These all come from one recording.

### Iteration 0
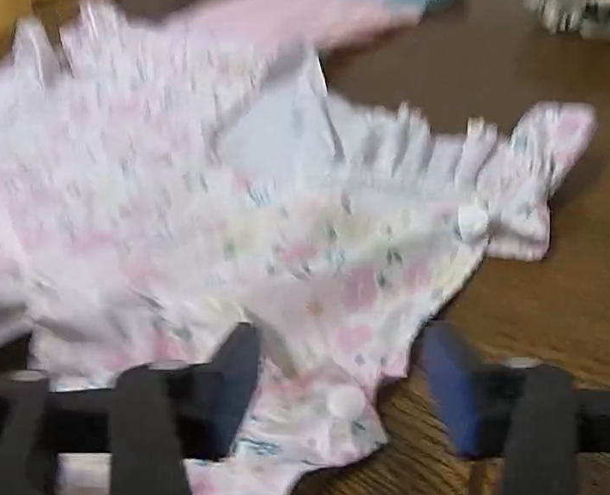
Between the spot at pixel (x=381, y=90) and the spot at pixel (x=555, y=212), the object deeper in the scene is the spot at pixel (x=381, y=90).
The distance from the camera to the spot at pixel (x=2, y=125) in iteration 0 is 48.3 cm.

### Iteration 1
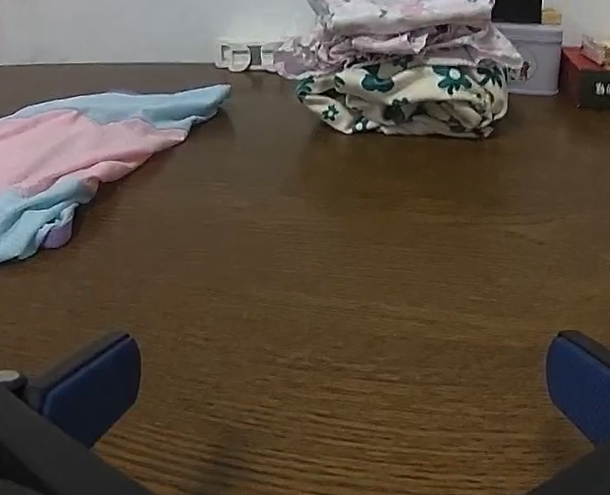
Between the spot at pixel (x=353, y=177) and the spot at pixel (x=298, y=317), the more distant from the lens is the spot at pixel (x=353, y=177).
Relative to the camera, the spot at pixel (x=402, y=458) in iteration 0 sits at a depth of 21.3 cm.
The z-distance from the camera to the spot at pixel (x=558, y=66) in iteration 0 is 42.9 cm.
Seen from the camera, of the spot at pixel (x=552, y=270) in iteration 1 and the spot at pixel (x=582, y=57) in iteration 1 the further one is the spot at pixel (x=582, y=57) in iteration 1.
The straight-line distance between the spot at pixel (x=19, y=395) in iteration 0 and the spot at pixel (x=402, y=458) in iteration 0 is 15.7 cm.
